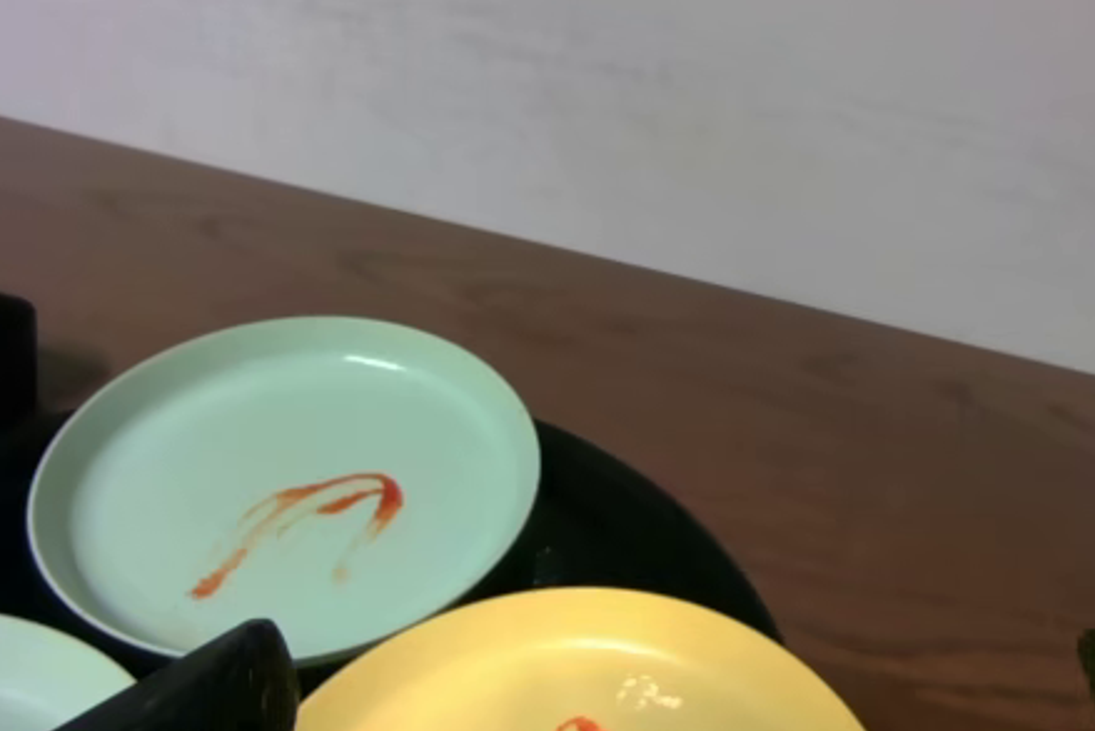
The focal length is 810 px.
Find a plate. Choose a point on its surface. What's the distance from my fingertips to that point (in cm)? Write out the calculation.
Where the fingertips would meet: pixel (667, 673), depth ≈ 9.5 cm
Plate: pixel (285, 480), depth ≈ 36.0 cm
Ahead = object depth - fingertip depth = 36.0 - 9.5 = 26.5 cm
Right of the fingertips ≈ -17.1 cm
Down from the fingertips ≈ 1.2 cm
Total distance = √(ahead² + right² + down²) = √(26.5² + (-17.1)² + 1.2²) = 31.6 cm
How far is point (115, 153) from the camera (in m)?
0.723
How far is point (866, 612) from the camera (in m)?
0.369
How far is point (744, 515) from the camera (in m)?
0.419
